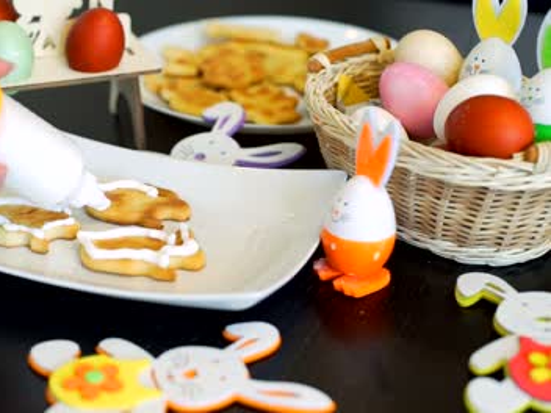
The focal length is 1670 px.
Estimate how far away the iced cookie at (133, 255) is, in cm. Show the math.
Edge pixels: (79, 257), (203, 249)
Physical size ≈ 7.9 cm
Size in pixels = √((203 − 79)² + (257 − 249)²) = 124 px
Depth = focal length × physical size ÷ size in pixels = 1670 × 7.9 ÷ 124 = 106.4 cm
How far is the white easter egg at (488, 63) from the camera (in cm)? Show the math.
Edge pixels: (461, 66), (522, 80)
Physical size ≈ 4.2 cm
Size in pixels = √((522 − 461)² + (80 − 66)²) = 63 px
Depth = focal length × physical size ÷ size in pixels = 1670 × 4.2 ÷ 63 = 111.3 cm
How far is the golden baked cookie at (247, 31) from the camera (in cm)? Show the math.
Edge pixels: (203, 30), (279, 33)
Physical size ≈ 6.6 cm
Size in pixels = √((279 − 203)² + (33 − 30)²) = 76 px
Depth = focal length × physical size ÷ size in pixels = 1670 × 6.6 ÷ 76 = 145.0 cm
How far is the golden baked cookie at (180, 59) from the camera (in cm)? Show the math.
Edge pixels: (162, 60), (198, 60)
Physical size ≈ 3.0 cm
Size in pixels = 198 − 162 = 36 px
Depth = focal length × physical size ÷ size in pixels = 1670 × 3.0 ÷ 36 = 139.2 cm
